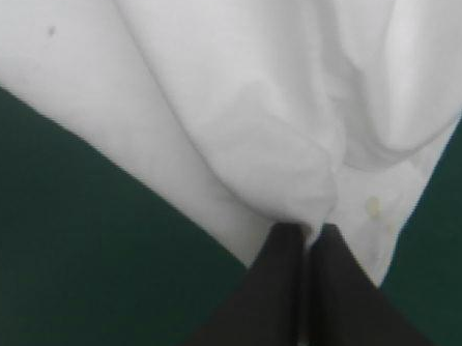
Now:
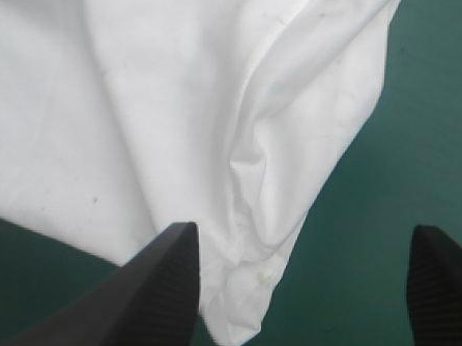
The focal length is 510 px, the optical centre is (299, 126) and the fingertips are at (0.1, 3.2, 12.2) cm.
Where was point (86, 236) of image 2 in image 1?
[35, 91]
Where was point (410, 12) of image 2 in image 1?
out of view
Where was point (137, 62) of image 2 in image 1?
out of view
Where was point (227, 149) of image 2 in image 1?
out of view
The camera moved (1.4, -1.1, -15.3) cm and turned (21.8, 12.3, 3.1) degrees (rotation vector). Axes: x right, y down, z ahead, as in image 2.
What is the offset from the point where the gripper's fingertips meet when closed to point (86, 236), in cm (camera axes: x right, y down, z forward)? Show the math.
Match in image 1: (35, 91)
Lens distortion: small
Corrected for the turn = (35, 91) rotated by (-21.8, -12.3, -3.1) degrees = (-143, 323)
Parallax in x = -143 - 86 = -229 px
Pixels from centre = -143 - 299 = -442 px
Depth = (focal length × move right - pixels from centre × move ahead) / parallax = (510 × 1.4 - (-442) × (-15.3)) / (-229) = (714 - 6762.6) / (-229) = -6048.6 / (-229) = 26.4 cm
Right of the camera = (x - centre x) × depth / focal length = (86 - 299) × 26.4 / 510 = -11.0 cm
Down from the camera = (y - centre y) × depth / focal length = (236 - 126) × 26.4 / 510 = 5.7 cm
From the fingertips = (right, down, depth) - fingertips = (-11.0, 5.7, 26.4) - (0.1, 3.2, 12.2) = (-11.1, 2.5, 14.2) cm
Between the fingers? no
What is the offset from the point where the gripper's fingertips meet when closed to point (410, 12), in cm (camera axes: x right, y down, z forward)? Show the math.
Match in image 1: out of view, so can't triangulate
Estimated depth ≈ 26.8 cm
Right of the camera = (x - centre x) × depth / focal length = (410 - 299) × 26.8 / 510 = 5.8 cm
Down from the camera = (y - centre y) × depth / focal length = (12 - 126) × 26.8 / 510 = -6.0 cm
From the fingertips = (right, down, depth) - fingertips = (5.8, -6.0, 26.8) - (0.1, 3.2, 12.2) = (5.7, -9.2, 14.6) cm
Between the fingers? no
